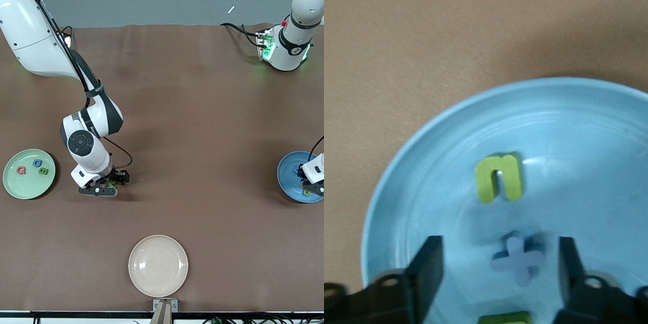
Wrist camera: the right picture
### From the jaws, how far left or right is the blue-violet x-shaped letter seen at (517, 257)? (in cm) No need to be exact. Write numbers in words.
Right by one centimetre.

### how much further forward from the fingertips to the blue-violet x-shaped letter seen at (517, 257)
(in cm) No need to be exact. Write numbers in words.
One centimetre.

